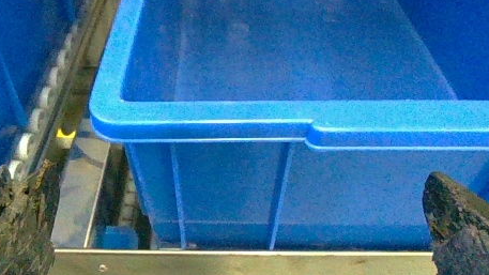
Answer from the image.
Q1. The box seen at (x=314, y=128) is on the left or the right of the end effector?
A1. Right.

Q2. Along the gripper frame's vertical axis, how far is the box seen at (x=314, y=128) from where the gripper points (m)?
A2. 0.057 meters down.

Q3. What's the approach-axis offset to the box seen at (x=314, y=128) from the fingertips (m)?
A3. Approx. 0.100 meters.

